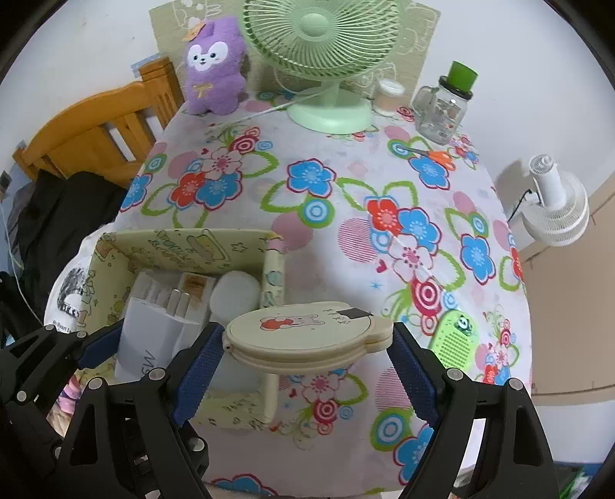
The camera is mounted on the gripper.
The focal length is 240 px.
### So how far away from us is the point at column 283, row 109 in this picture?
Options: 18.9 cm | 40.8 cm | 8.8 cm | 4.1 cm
40.8 cm

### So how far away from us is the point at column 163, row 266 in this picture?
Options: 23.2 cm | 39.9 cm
23.2 cm

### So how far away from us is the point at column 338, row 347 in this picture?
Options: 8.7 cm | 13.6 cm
8.7 cm

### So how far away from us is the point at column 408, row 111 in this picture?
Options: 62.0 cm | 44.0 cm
44.0 cm

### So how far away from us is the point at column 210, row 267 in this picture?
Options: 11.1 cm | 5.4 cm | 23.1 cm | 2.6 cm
23.1 cm

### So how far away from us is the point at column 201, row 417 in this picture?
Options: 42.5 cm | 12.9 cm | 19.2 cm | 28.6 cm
12.9 cm

